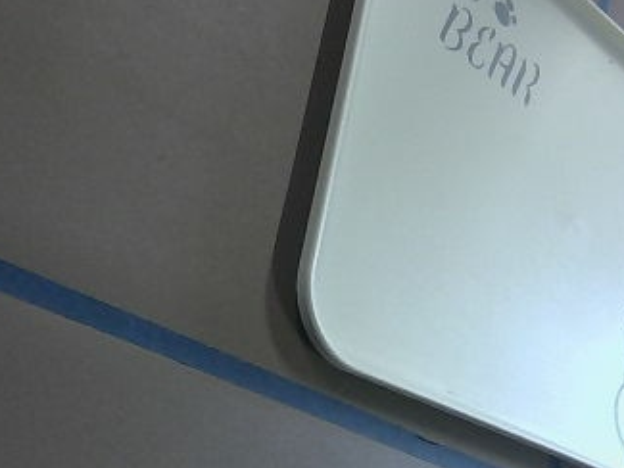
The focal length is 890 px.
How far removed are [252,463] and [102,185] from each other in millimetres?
119

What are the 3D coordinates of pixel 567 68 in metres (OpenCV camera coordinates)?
(0.149, -0.097, 0.529)

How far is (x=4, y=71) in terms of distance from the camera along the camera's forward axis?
0.29 metres

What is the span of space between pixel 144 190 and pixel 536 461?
253 millimetres

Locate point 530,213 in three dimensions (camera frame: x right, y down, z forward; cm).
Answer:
(11.7, -1.1, 48.3)

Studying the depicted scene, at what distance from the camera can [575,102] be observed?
0.53 meters

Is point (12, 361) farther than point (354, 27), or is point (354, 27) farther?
point (354, 27)

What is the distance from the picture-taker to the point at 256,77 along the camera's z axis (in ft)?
1.21

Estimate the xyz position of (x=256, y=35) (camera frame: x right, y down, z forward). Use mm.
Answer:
(-23, -83, 371)

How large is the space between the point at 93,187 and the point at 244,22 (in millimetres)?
104

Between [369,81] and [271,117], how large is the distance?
64 mm

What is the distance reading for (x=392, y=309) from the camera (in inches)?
15.65

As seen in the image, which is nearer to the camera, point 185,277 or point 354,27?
point 185,277

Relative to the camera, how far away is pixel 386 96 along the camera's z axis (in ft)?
1.37

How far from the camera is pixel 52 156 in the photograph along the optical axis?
0.990 feet

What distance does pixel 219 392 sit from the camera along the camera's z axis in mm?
333

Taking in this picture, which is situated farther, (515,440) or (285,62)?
(515,440)

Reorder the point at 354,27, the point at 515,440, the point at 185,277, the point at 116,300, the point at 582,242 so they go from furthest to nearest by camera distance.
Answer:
the point at 582,242, the point at 515,440, the point at 354,27, the point at 185,277, the point at 116,300

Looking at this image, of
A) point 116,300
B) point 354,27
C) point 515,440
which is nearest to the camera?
point 116,300

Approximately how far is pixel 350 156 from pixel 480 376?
127mm

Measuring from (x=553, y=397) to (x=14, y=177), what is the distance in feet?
1.00

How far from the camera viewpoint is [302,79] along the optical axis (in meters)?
0.39

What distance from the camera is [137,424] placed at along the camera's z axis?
0.31 m
